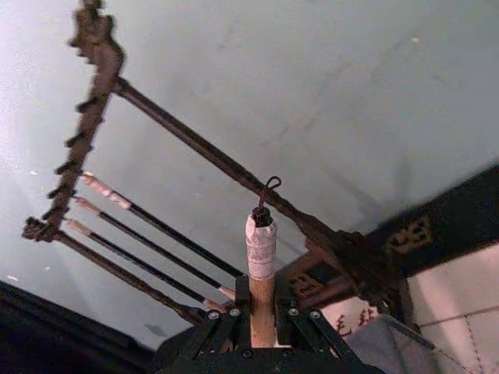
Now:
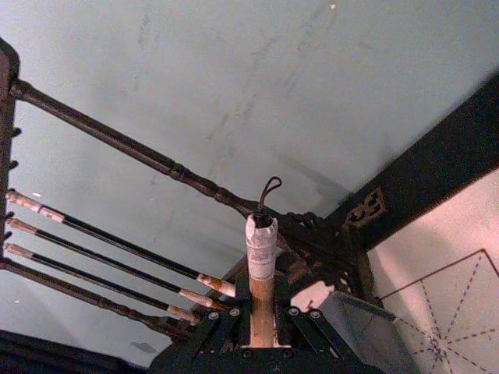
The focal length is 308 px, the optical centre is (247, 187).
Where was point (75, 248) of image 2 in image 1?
[132, 233]
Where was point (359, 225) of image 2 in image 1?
[401, 251]
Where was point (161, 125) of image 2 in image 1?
[222, 127]
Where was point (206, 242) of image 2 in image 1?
[239, 241]
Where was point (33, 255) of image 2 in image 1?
[91, 233]
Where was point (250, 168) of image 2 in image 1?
[299, 179]
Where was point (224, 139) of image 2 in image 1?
[280, 148]
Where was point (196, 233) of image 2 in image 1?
[232, 231]
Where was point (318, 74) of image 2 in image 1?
[386, 100]
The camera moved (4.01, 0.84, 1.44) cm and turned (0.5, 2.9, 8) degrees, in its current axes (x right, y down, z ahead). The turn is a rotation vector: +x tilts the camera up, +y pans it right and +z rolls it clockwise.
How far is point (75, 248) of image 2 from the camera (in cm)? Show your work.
Same point in image 1: (132, 233)
Lens distortion: small
Corrected for the turn = (132, 233) rotated by (-0.5, -2.9, -8) degrees = (122, 254)
Parallax in x = 122 − 75 = 47 px
Pixels from centre = 122 − 247 = -125 px
Depth = (focal length × move right − pixels from centre × move ahead) / parallax = (308 × 4.01 − (-125) × 1.44) / 47 = (1235.08 − (-180)) / 47 = 1415.08 / 47 = 30.1 cm
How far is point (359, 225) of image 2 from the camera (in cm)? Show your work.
Same point in image 1: (401, 251)
Lens distortion: small
Corrected for the turn = (401, 251) rotated by (-0.5, -2.9, -8) degrees = (390, 232)
Parallax in x = 390 − 359 = 31 px
Pixels from centre = 390 − 247 = 143 px
Depth = (focal length × move right − pixels from centre × move ahead) / parallax = (308 × 4.01 − 143 × 1.44) / 31 = (1235.08 − 205.92) / 31 = 1029.16 / 31 = 33.2 cm
